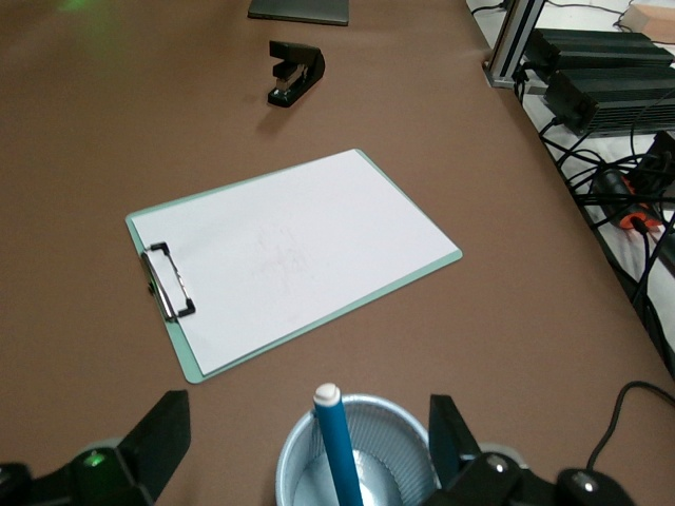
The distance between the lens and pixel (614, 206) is 52.1 cm.
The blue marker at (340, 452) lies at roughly 23.1 cm from the camera.
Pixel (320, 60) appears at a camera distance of 67.2 cm.
